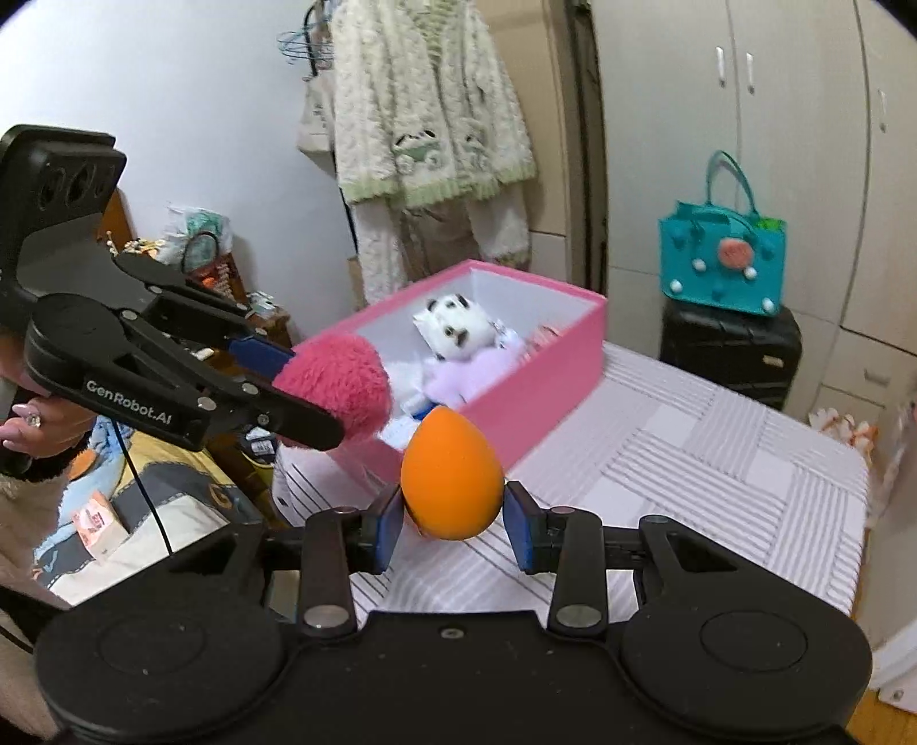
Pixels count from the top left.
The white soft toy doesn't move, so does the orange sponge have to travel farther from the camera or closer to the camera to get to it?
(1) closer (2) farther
2
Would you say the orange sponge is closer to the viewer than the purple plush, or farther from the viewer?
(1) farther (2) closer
2
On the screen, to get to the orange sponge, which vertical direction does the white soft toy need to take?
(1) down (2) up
1
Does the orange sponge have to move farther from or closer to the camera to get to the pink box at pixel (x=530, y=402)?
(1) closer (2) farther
2
